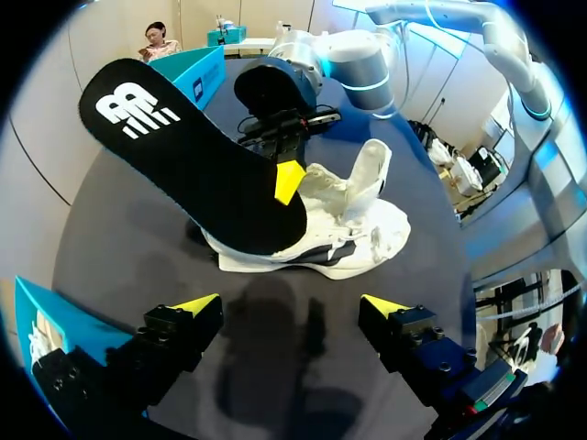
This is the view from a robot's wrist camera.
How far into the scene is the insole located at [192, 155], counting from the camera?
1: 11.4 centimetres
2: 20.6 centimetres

1

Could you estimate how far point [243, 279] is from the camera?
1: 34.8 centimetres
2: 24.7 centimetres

2

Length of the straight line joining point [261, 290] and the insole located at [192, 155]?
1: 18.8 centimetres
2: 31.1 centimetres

1

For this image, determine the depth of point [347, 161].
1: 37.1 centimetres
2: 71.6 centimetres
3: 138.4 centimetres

1

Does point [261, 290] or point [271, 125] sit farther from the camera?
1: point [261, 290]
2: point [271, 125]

1

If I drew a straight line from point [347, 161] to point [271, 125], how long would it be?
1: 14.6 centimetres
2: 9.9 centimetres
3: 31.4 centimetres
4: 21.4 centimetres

4

